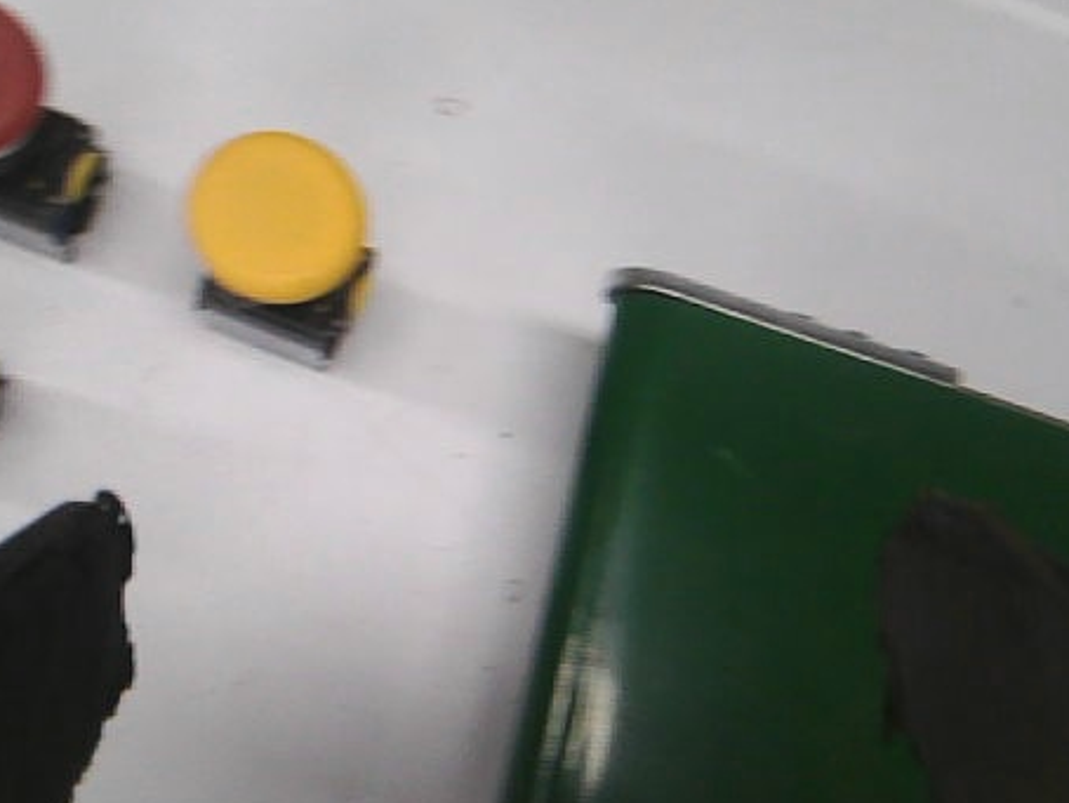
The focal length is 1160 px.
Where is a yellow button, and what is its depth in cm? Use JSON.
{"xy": [276, 206], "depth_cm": 24.7}
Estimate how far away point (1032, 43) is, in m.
0.386
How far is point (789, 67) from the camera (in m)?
0.366
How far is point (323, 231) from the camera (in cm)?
24.7
